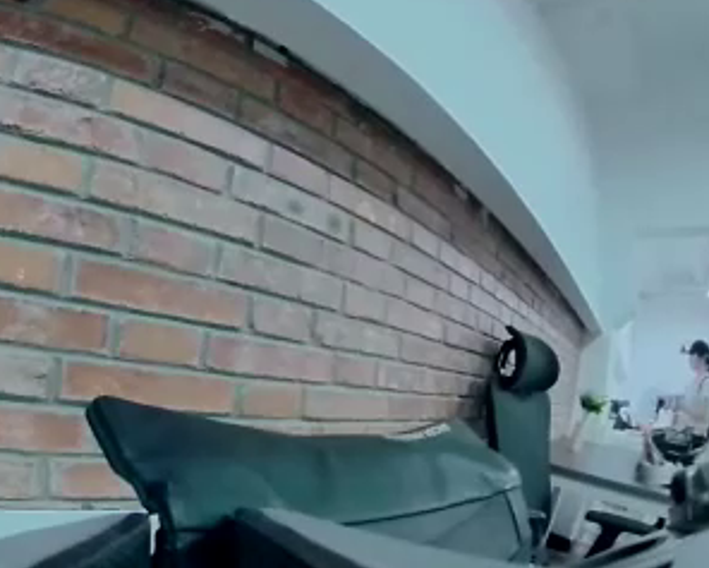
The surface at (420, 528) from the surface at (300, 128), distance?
56.9cm or so.
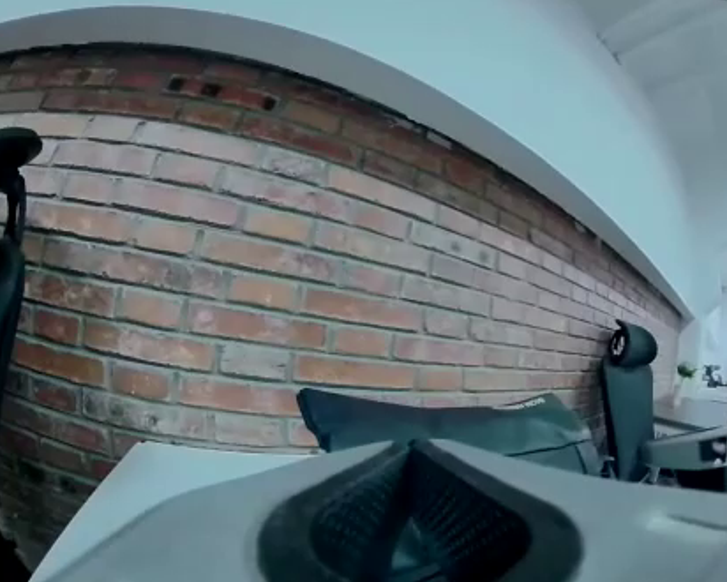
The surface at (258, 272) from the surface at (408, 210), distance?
30.8cm or so.
